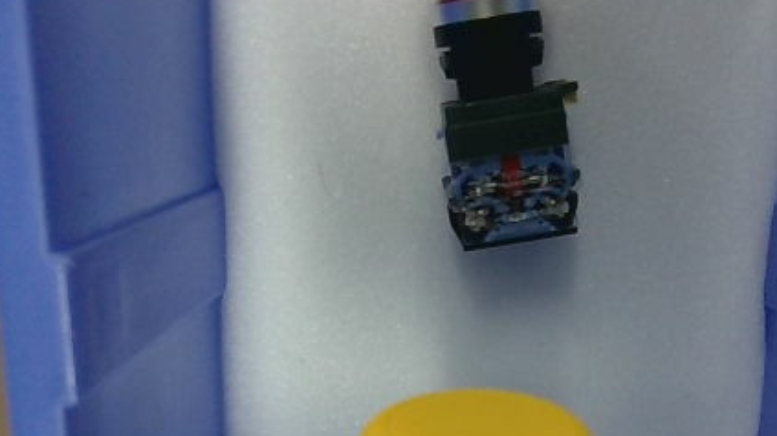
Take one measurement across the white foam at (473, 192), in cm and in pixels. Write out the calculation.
True size ≈ 16.7 cm
Endpoints: (226, 192), (774, 192)
Size in the image = 774 − 226 = 548 px
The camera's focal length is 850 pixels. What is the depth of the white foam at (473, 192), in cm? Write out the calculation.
Distance = focal length × true size ÷ size in the image = 850 × 16.7 ÷ 548 = 25.9 cm
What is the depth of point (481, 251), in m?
0.27
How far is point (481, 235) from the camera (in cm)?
23.4
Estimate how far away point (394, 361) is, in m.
0.27
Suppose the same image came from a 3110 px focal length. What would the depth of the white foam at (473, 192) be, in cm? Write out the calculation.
Distance = focal length × true size ÷ size in the image = 3110 × 16.7 ÷ 548 = 94.8 cm
